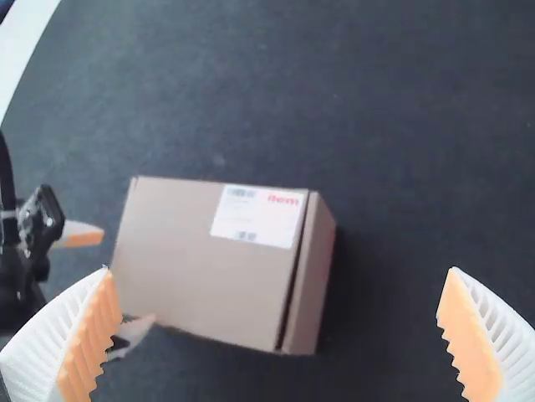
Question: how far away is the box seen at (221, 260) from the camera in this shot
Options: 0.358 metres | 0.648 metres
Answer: 0.358 metres

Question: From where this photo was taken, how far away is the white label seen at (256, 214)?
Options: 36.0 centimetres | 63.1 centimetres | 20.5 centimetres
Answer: 36.0 centimetres

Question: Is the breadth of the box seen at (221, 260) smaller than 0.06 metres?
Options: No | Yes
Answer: No

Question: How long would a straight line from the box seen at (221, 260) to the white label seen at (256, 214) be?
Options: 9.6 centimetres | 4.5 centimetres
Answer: 4.5 centimetres

